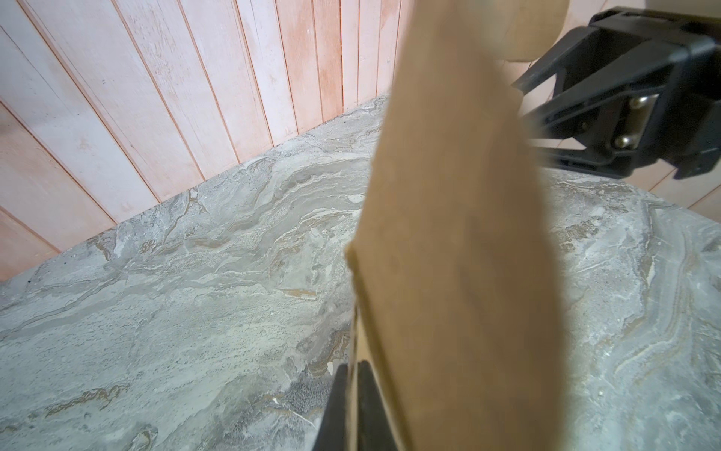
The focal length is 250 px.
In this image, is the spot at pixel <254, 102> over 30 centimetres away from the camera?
Yes.
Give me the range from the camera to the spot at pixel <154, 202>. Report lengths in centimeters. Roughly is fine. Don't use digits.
Forty-two centimetres.
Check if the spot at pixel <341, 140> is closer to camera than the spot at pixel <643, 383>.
No.
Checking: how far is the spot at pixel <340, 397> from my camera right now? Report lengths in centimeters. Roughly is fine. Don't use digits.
Eight centimetres.
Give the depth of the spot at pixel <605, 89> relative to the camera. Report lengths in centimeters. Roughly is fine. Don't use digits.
Thirteen centimetres.
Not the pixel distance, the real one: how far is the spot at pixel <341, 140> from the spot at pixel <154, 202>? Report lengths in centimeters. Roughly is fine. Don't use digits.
Thirty-six centimetres.
